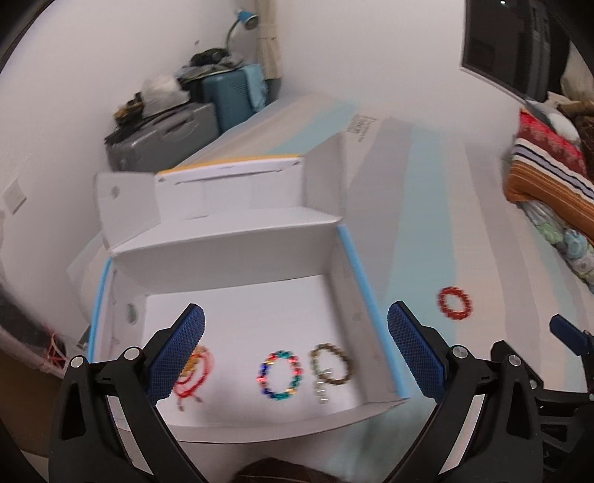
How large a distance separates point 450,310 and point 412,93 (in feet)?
3.435

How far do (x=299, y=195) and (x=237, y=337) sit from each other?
32.8 cm

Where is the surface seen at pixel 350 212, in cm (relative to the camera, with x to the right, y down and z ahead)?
(12.4, -7.1, 50.2)

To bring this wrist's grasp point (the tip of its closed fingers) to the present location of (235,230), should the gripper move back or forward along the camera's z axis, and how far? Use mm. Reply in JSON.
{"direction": "forward", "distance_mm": 145}

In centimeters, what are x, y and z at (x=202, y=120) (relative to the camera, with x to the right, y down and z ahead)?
(-37.7, -50.1, 77.5)

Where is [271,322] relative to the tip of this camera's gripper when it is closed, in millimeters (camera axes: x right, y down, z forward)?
(-35, 80, 192)

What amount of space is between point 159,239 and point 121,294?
0.111 meters

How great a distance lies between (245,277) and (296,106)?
965mm

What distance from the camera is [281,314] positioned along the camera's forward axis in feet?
1.085

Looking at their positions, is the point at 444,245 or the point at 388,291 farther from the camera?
the point at 444,245

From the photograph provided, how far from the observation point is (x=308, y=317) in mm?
328

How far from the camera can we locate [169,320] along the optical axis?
0.313m

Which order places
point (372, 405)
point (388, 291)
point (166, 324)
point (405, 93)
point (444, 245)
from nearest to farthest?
point (372, 405)
point (166, 324)
point (388, 291)
point (444, 245)
point (405, 93)

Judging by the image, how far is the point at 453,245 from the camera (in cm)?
44.3

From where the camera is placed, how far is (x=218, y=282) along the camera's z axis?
1.125ft

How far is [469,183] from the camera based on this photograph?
2.127 ft

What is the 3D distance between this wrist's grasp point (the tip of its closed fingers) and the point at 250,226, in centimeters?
17.7

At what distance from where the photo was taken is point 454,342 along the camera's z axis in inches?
11.31

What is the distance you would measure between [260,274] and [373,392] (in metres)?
0.235

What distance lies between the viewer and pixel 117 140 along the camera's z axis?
1.831 feet

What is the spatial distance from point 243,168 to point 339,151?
0.838 feet

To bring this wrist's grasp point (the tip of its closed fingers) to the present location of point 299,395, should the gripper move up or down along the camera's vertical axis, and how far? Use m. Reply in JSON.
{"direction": "down", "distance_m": 0.163}

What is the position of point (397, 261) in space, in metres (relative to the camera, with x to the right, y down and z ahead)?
(0.194, 0.033, 0.404)

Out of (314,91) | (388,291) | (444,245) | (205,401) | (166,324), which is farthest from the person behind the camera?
(314,91)

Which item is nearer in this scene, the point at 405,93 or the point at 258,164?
the point at 258,164

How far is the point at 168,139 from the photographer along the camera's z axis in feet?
2.170
